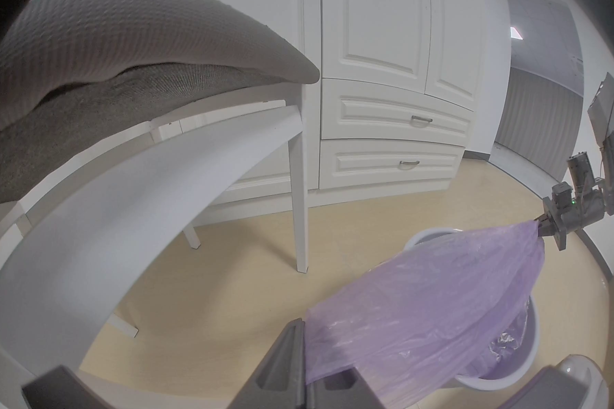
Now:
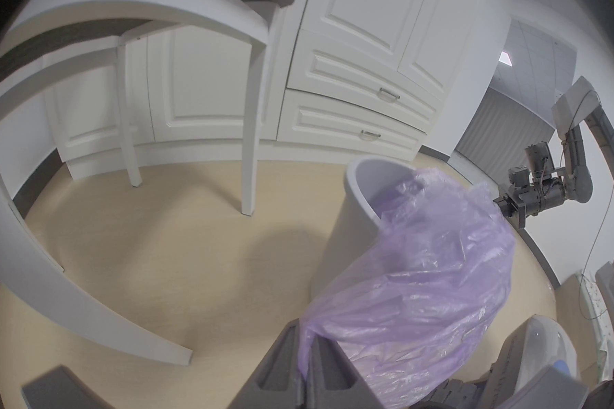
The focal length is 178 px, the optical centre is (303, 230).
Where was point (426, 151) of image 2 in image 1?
[468, 155]
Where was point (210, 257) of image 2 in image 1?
[275, 318]
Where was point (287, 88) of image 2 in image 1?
[322, 139]
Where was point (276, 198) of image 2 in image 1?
[327, 250]
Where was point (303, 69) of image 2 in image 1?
[334, 118]
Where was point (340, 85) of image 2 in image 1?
[371, 124]
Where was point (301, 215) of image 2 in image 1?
[353, 266]
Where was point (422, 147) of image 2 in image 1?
[463, 155]
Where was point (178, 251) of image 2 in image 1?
[246, 314]
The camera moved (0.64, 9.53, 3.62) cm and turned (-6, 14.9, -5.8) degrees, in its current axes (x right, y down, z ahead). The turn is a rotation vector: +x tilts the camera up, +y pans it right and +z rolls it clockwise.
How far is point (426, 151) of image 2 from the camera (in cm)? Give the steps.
In image 1: (468, 155)
Lens distortion: too large to triangulate
Estimated depth ≈ 165.9 cm
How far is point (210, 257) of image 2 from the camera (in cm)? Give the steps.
In image 1: (275, 318)
Lens distortion: too large to triangulate
Estimated depth ≈ 32.7 cm
